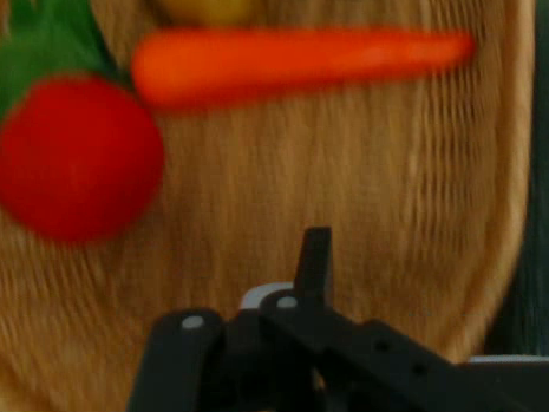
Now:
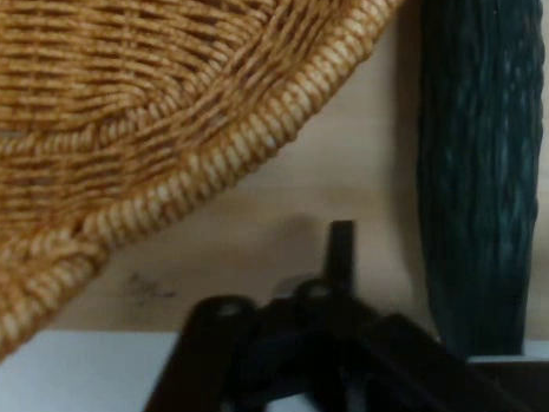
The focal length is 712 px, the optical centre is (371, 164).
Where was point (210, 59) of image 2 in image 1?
hidden
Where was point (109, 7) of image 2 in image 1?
hidden
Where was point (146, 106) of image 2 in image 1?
hidden
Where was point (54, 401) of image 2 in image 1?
out of view
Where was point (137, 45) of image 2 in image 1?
hidden
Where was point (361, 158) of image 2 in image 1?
hidden
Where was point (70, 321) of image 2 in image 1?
out of view
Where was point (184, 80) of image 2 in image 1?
hidden
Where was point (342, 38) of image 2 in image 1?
hidden
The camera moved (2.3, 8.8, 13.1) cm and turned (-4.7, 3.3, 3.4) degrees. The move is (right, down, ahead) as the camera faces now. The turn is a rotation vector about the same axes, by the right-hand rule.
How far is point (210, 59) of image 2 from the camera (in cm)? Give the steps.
In image 1: hidden, so can't triangulate
Depth ≈ 22.4 cm
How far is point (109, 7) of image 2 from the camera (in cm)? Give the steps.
In image 1: hidden, so can't triangulate
Depth ≈ 22.9 cm
